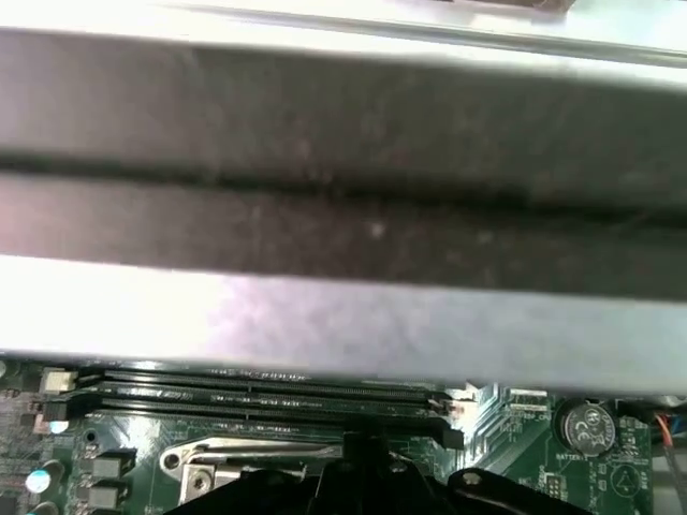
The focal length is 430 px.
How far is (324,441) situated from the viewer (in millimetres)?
163

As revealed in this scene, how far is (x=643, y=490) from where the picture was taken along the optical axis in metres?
0.168

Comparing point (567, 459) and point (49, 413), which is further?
point (567, 459)

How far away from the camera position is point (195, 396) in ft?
0.537

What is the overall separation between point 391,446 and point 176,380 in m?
0.088

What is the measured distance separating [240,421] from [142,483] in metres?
0.043

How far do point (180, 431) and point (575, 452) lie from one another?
15.6 cm

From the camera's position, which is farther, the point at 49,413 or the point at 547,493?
the point at 547,493

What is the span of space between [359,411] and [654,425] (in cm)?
12.2

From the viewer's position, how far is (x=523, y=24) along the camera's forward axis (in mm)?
217

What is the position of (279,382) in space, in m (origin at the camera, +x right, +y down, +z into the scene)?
(-0.025, 0.047, 0.166)

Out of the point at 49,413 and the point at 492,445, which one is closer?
the point at 49,413

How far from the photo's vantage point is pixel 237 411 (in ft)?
0.537

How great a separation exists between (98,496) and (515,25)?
0.919 ft

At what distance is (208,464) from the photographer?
0.158 m

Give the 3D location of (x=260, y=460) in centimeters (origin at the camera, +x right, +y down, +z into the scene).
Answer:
(-3.2, 7.5, 16.0)

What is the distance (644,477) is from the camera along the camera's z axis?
0.169 m

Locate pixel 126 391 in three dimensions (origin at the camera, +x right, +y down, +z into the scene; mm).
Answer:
(-84, 49, 162)

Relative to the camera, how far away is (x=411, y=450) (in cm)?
16.5

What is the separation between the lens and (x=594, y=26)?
0.718 ft

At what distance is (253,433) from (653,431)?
16.2 centimetres
